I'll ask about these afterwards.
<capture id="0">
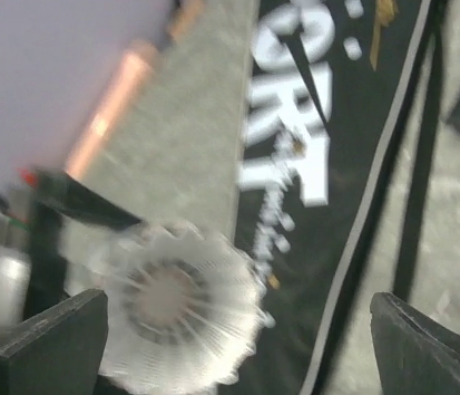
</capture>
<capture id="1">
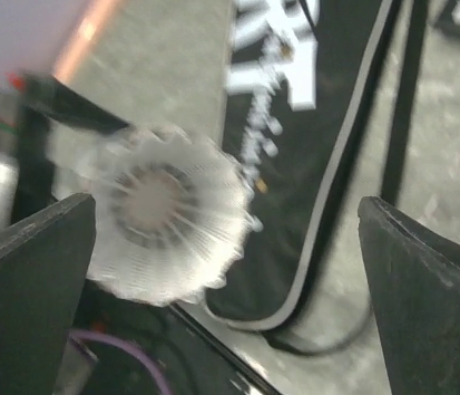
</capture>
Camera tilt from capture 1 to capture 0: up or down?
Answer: Up
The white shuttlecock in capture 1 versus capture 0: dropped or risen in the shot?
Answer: Risen
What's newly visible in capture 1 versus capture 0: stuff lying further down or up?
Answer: Down
